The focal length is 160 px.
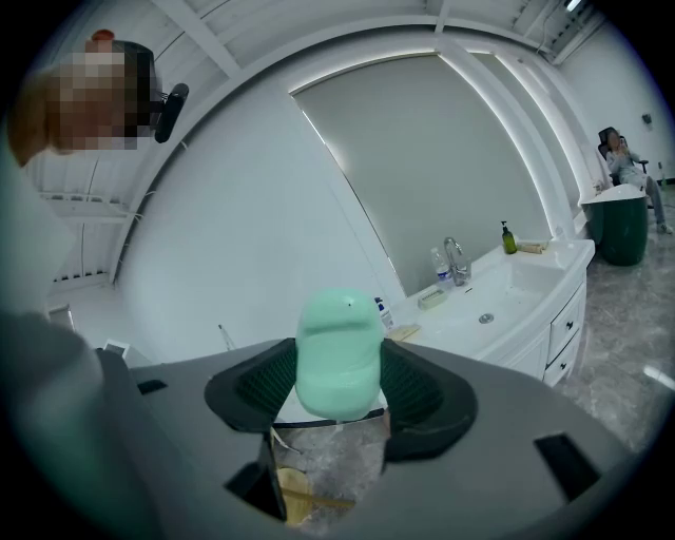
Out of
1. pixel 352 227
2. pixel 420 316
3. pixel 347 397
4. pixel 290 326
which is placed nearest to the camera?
pixel 347 397

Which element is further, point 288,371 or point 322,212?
point 322,212

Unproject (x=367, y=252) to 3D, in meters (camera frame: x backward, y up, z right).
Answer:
(-0.785, 0.073, 0.144)

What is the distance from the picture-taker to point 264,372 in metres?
0.060

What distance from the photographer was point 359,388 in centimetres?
7.9

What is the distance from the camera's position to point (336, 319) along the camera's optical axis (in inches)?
3.69

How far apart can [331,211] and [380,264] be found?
36.4 cm

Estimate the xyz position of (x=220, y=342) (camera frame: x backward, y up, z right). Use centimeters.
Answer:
(-99.6, -57.9, -90.7)

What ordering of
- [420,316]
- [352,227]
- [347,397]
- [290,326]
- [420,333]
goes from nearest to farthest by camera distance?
[347,397], [420,333], [420,316], [352,227], [290,326]

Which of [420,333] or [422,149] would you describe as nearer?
[420,333]

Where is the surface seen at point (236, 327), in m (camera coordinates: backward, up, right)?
(-0.953, -0.417, -0.704)

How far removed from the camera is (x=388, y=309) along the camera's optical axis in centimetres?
67.2

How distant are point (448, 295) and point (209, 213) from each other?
1528 millimetres

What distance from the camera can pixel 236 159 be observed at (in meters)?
0.830

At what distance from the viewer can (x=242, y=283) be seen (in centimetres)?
90.7

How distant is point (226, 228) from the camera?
886mm

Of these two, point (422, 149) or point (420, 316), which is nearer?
point (420, 316)

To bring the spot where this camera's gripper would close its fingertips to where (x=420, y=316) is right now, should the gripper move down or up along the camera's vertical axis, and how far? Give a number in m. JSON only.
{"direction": "down", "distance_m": 0.172}

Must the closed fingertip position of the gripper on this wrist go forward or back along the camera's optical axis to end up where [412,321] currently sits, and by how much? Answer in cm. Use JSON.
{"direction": "forward", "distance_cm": 55.0}

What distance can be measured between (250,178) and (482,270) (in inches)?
55.90

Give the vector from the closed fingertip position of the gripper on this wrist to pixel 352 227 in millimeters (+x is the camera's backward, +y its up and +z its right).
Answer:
(-675, 253, 77)

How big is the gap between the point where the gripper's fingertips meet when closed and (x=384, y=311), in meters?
0.607

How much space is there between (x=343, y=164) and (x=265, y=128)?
575 mm

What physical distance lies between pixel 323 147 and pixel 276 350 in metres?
0.981

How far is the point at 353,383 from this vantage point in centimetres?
8.0

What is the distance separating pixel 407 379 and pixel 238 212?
1101mm

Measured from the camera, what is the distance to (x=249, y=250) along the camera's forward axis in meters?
0.875
